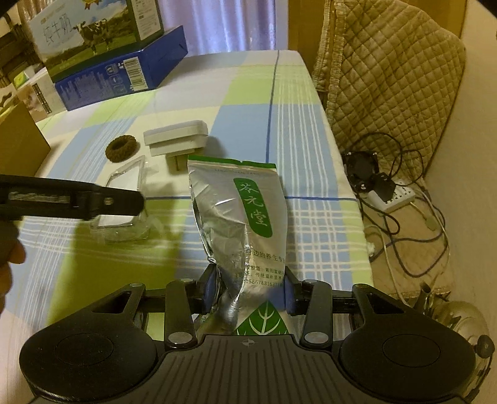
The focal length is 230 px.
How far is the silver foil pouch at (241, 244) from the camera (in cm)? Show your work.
Physical span ≈ 4.7 cm
Edges: (204, 246), (286, 242)
Apparent span = √((286 − 204)² + (246 − 242)²) = 82 px
Depth = focal length × physical span / apparent span = 230 × 4.7 / 82 = 13.2 cm
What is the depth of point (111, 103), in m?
0.386
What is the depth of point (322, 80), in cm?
48.7
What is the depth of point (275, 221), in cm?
13.4
